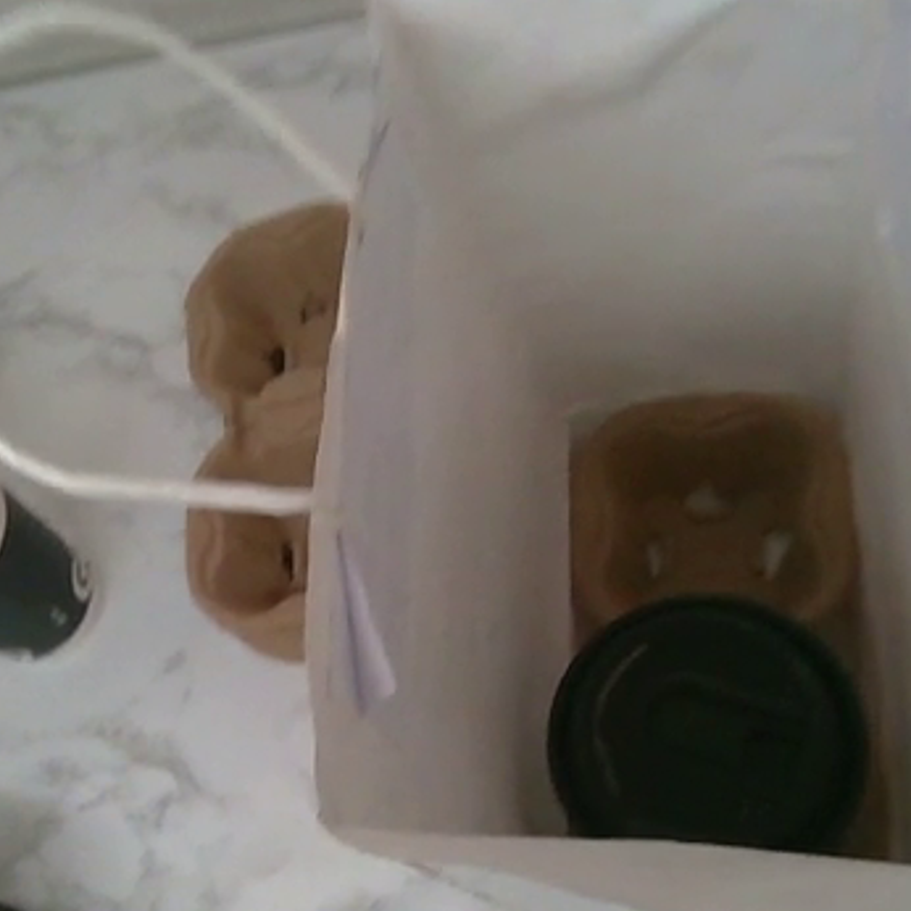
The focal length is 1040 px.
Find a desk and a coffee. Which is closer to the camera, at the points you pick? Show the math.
Desk: pixel (164, 783), depth ≈ 49.6 cm
Coffee: pixel (709, 722), depth ≈ 29.3 cm
Compare the depths: 29.3 < 49.6
Closer: coffee
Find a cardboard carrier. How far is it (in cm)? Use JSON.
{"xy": [717, 506], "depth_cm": 44.7}
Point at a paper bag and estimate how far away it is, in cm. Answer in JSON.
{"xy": [612, 98], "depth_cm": 27.9}
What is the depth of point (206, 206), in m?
0.637
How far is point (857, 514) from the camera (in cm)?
38.1
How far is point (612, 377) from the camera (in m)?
0.413
